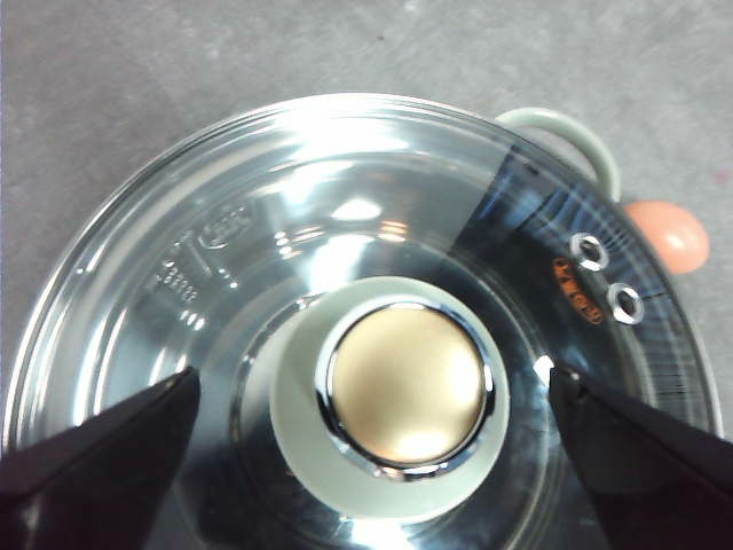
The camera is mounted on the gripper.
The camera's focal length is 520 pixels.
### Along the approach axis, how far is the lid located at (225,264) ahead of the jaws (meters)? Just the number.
0.099

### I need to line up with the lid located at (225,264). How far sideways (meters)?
left 0.065

